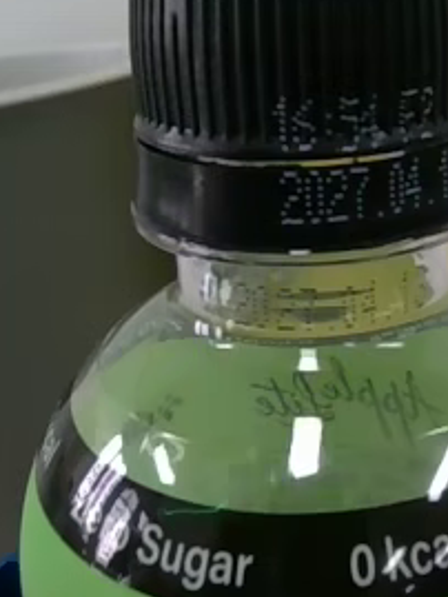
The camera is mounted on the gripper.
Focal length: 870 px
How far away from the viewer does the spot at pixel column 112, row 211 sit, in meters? The camera is 0.363 meters from the spot at pixel column 112, row 211.
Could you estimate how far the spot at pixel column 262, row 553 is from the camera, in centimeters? Close to 8.3 centimeters.
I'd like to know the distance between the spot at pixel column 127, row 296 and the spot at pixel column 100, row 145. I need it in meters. Best guess: 0.069 meters.
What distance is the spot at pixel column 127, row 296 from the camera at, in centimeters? Looks like 38.2 centimeters.
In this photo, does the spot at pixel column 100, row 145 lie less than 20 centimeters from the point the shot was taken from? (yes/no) no
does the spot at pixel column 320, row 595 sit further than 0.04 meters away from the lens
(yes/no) yes
